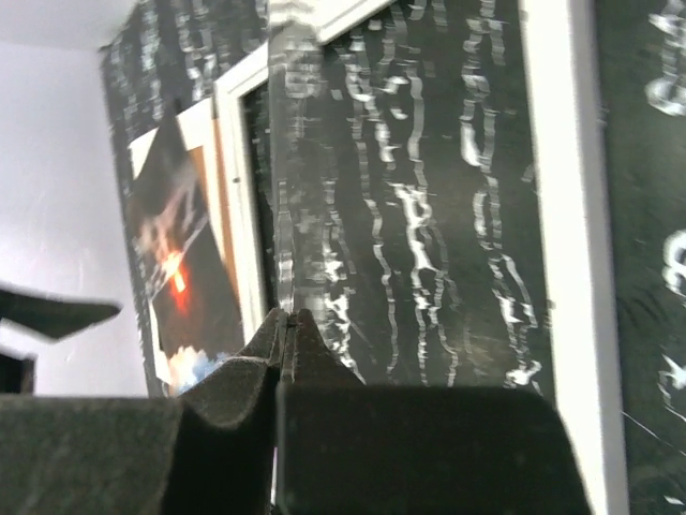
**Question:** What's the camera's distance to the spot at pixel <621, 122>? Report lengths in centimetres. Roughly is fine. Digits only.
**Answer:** 23

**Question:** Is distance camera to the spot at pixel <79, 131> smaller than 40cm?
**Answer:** No.

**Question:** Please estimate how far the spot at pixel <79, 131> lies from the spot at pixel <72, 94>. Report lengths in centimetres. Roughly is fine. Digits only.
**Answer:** 7

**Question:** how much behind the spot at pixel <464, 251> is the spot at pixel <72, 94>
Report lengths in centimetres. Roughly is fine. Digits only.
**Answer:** 53

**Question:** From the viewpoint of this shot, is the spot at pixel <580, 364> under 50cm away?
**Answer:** Yes.

